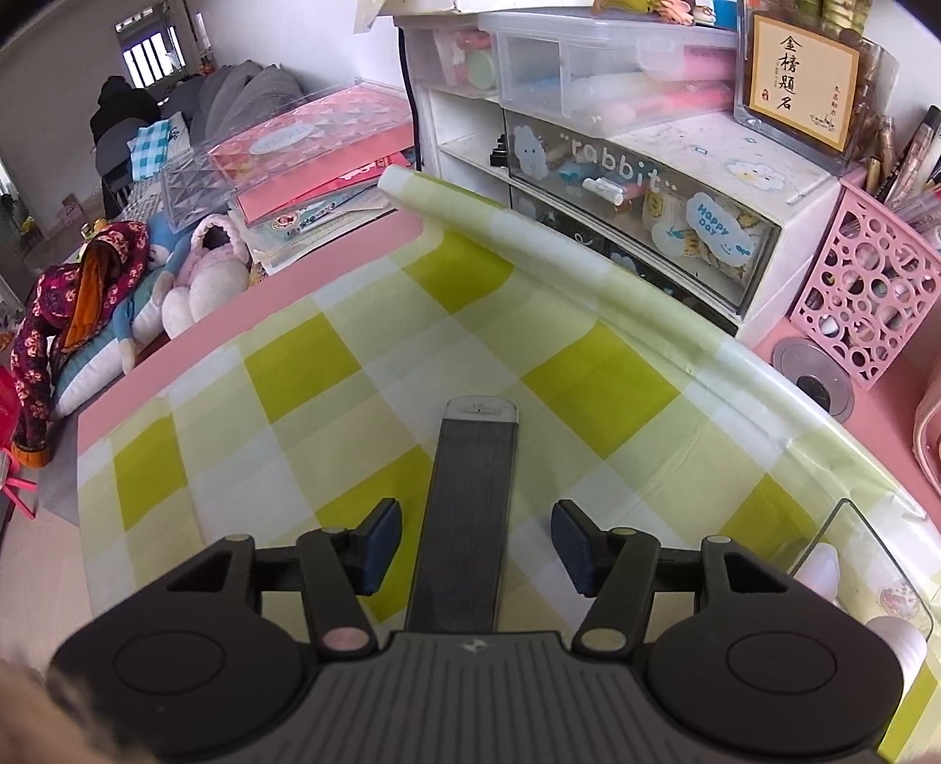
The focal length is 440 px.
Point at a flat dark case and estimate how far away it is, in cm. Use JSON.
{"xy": [470, 499], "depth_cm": 15.5}
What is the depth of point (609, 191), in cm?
16.2
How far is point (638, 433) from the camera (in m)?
0.182
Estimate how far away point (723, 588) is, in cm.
6.3
